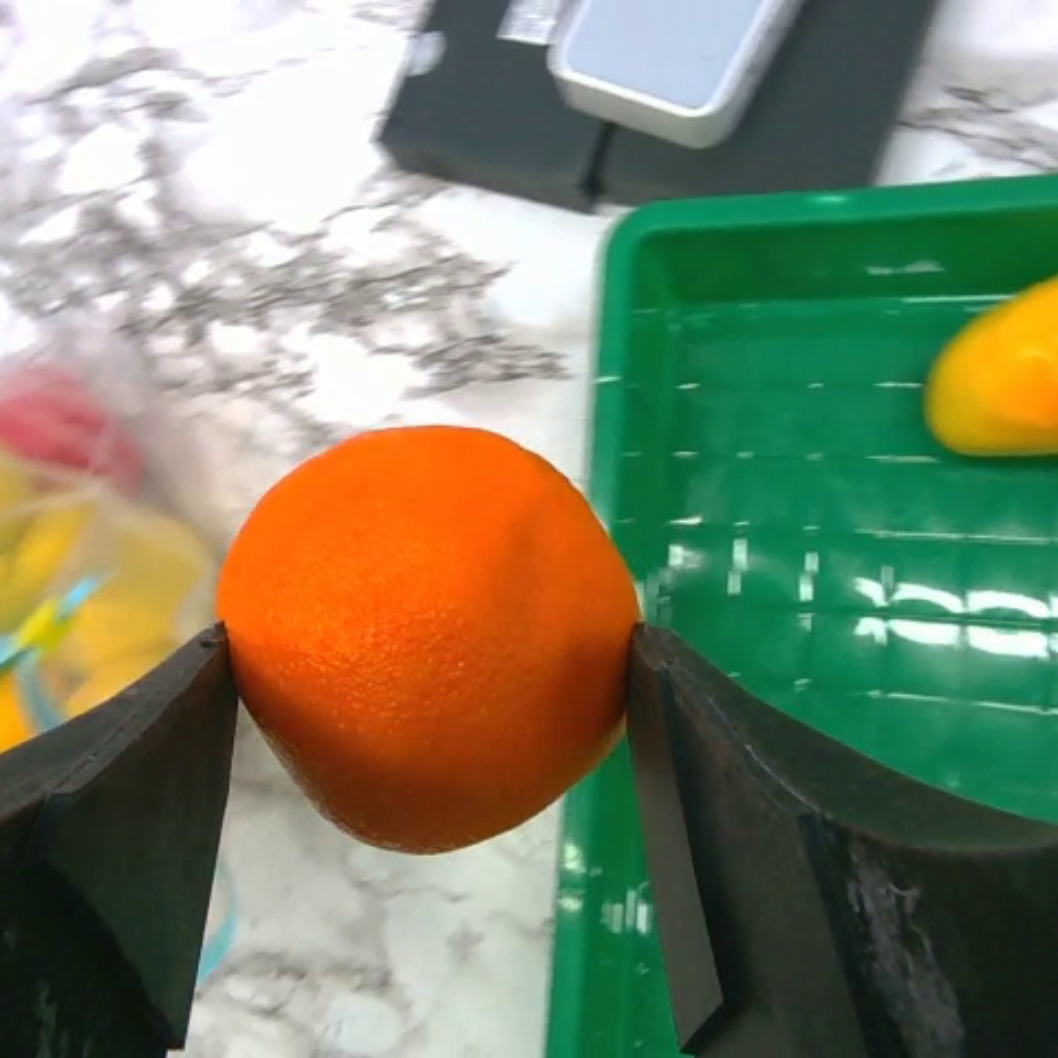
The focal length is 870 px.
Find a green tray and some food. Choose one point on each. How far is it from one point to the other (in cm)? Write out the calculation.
Green tray: at (968, 618), depth ≈ 29.7 cm
Food: at (428, 605), depth ≈ 12.3 cm
Difference across the image ≈ 17.7 cm
Depth difference = 29.7 − 12.3 = 17.4 cm
Distance = √(difference across the image² + depth difference²) = √(17.7² + 17.4²) = 24.8 cm
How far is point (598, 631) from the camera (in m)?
0.133
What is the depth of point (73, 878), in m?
0.076
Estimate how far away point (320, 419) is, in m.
0.396
